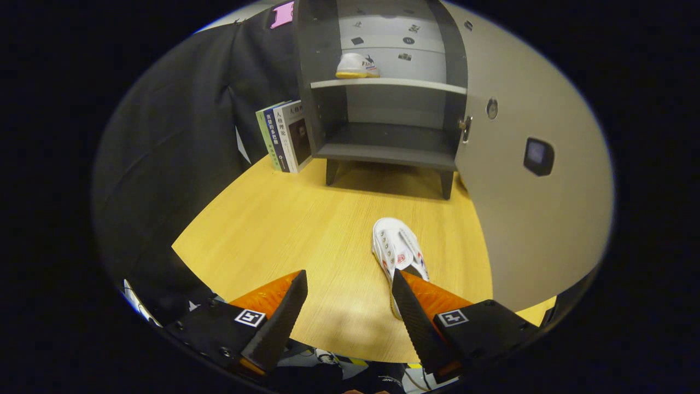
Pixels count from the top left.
nearer item, the yellow sole at <353, 74> vs the grey shoe cabinet at <383, 153>:
The yellow sole.
camera depth of point <257, 260>:
34.9 cm.
range to point <485, 187>:
21.3 cm.
camera depth of the wooden table at <284, 230>:
41.1 cm.
Euclidean distance the yellow sole at <353, 74> to the grey shoe cabinet at <383, 153>:
21.8 cm.
